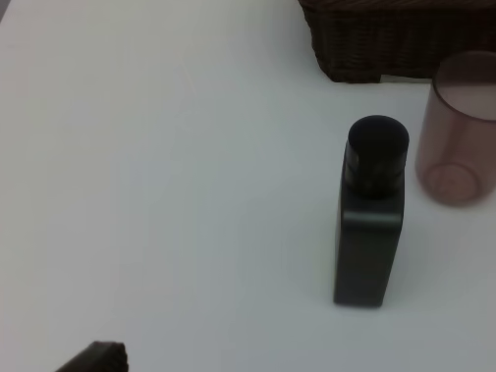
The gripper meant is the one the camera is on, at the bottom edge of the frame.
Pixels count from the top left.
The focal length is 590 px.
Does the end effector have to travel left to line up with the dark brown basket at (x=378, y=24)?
No
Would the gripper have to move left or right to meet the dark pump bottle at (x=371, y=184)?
Right
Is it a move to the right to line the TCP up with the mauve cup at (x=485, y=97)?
Yes
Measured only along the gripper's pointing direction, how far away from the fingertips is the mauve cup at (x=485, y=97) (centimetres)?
29.5 cm
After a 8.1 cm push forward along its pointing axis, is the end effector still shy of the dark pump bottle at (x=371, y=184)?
Yes
